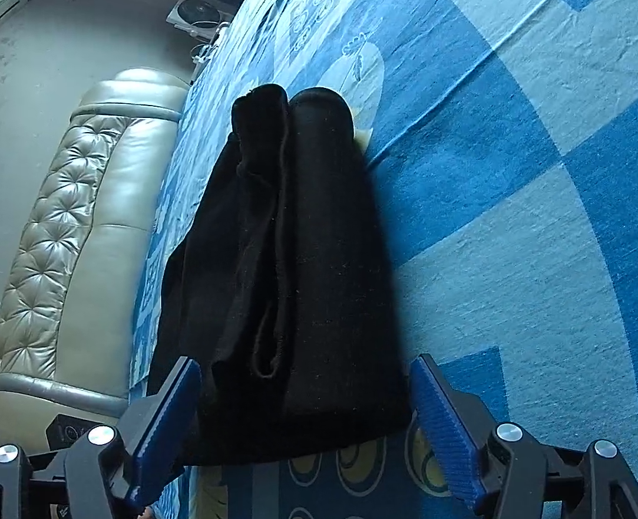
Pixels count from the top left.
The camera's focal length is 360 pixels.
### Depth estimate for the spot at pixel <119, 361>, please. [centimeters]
Seen from the camera, the spot at pixel <119, 361> lies at a depth of 97.6 cm.

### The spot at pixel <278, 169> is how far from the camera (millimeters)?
The distance between the lens and the spot at pixel <278, 169> is 158 mm.

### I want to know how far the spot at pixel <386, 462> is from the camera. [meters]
Along the camera's viewing axis, the spot at pixel <386, 462> is 0.121 m out.

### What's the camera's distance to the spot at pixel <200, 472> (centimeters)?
The spot at pixel <200, 472> appears at a camera distance of 28.9 cm.

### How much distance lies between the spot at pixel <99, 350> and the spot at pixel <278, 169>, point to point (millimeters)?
The estimated distance from the spot at pixel <278, 169> to the spot at pixel <99, 350> is 1092 mm.

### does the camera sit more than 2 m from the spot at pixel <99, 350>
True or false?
False

